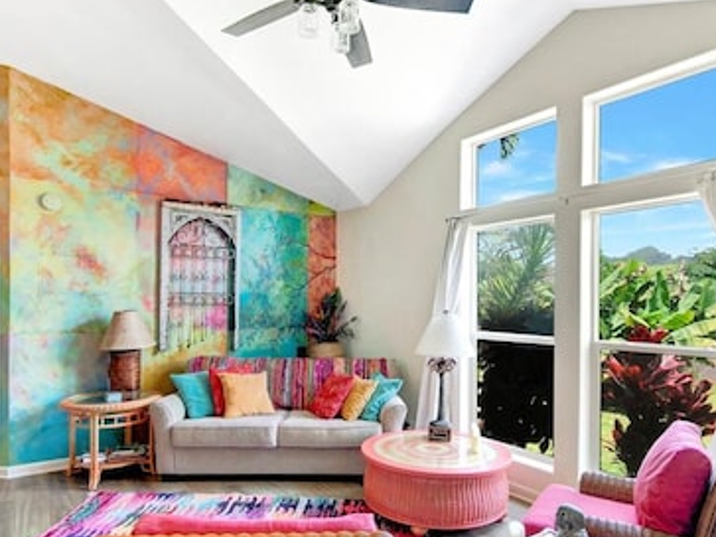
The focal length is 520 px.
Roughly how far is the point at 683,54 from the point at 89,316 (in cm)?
458

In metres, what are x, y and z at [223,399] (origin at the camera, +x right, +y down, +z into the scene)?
(-1.10, 1.10, 4.22)

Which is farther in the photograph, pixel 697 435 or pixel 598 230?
pixel 598 230

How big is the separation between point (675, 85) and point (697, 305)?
1227mm

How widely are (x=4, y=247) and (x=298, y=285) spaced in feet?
8.28

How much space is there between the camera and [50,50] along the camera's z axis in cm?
382

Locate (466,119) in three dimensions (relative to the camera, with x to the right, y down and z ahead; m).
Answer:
(0.86, -1.16, 4.17)

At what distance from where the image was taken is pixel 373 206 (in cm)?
517

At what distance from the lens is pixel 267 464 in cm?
386

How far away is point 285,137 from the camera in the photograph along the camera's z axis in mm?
4135

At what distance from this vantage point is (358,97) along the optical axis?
385 cm

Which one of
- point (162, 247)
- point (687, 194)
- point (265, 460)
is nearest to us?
point (687, 194)

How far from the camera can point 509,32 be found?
344 centimetres

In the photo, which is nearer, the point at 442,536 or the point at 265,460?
the point at 442,536

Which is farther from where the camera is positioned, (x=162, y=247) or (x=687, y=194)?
(x=162, y=247)

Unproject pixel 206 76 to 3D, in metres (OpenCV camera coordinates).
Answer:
(-1.05, -1.31, 3.70)

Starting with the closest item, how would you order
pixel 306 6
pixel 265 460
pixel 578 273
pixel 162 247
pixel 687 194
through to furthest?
pixel 306 6 → pixel 687 194 → pixel 578 273 → pixel 265 460 → pixel 162 247

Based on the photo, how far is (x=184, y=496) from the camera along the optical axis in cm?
353

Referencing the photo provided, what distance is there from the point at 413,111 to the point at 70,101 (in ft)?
9.35

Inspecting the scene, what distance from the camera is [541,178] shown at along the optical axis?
3.66 m

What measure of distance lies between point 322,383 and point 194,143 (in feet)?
8.14

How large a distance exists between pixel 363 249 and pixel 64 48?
2.91 metres

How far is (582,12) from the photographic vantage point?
3314mm
